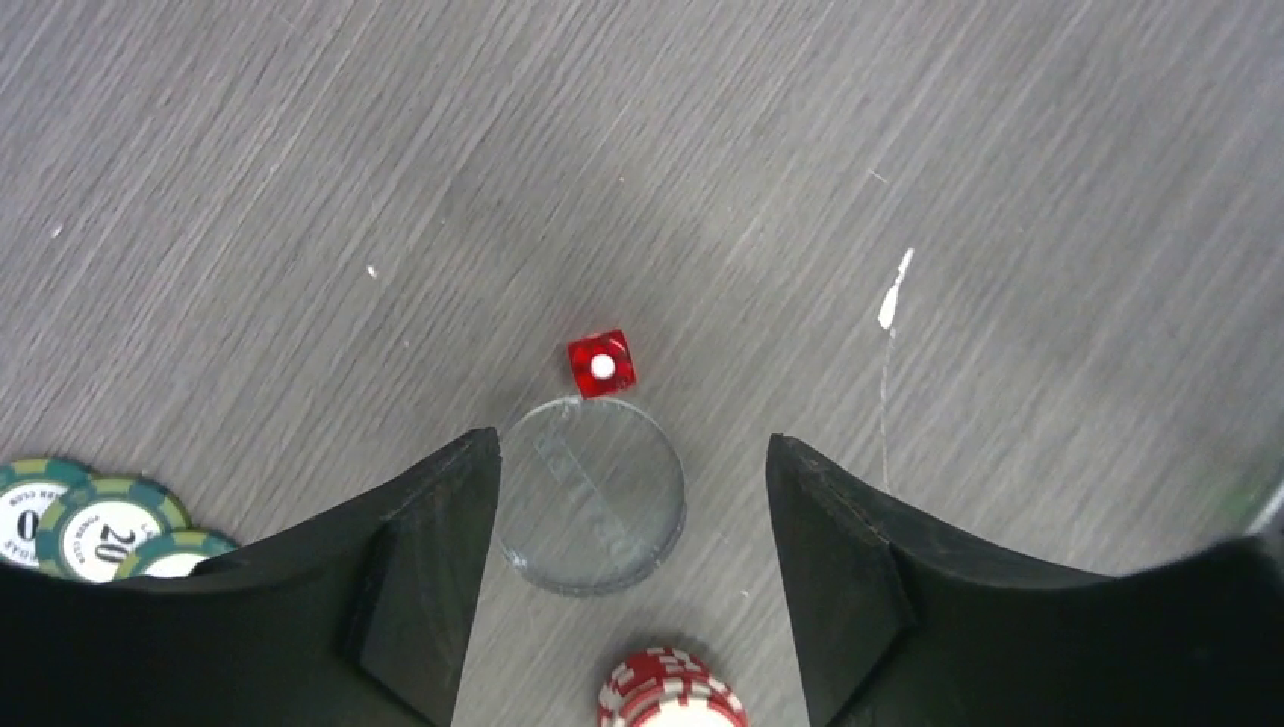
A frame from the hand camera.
Judging by the image, how wide do you think the translucent red die is? Reply in plain English. -> The translucent red die: about 1.8 centimeters.
Can you tell how far the green-rimmed chip at pixel column 114, row 514 is from the camera? Reply in plain English. -> That's 19.3 centimeters.
